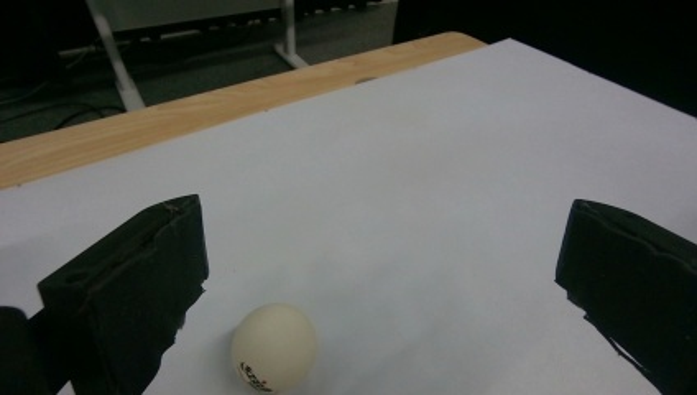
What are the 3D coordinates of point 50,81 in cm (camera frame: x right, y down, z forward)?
(-129.9, -50.9, 154.1)

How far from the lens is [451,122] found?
359 millimetres

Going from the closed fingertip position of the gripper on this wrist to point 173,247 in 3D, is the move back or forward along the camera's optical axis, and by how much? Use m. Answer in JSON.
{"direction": "back", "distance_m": 0.045}

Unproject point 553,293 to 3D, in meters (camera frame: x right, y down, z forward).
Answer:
(0.131, 0.061, 0.227)

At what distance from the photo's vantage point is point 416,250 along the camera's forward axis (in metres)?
0.24

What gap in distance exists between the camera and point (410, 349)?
0.20 meters

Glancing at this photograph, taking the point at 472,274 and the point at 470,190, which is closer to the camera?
the point at 472,274

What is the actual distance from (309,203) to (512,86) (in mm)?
306

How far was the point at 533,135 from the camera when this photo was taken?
13.91 inches

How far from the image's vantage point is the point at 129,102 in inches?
55.42

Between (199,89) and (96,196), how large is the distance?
58.35 inches

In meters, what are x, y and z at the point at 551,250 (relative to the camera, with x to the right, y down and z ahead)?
(0.144, 0.037, 0.252)

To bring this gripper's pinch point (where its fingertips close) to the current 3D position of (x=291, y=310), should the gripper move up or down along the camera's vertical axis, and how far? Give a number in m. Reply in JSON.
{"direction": "down", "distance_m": 0.046}

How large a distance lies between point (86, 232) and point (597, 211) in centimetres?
27.4

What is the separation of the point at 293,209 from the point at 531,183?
0.20 metres

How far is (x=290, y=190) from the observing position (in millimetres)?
274

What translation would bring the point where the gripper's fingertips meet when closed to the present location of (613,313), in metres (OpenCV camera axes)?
(0.038, 0.013, -0.050)

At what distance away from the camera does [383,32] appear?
216.8 cm

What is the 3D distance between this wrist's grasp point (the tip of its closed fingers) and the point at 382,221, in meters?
0.15

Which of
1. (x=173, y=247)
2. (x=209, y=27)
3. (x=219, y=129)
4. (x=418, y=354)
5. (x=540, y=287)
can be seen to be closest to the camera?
(x=173, y=247)

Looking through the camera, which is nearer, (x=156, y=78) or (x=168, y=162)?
(x=168, y=162)

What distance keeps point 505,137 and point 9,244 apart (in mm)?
396

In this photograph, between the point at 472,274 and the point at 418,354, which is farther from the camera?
the point at 472,274

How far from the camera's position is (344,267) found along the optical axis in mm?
229

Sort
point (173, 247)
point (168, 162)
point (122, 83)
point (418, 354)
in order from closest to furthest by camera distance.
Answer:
point (173, 247) → point (418, 354) → point (168, 162) → point (122, 83)

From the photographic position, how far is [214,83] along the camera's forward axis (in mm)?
1618

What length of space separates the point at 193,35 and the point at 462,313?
2.18 metres
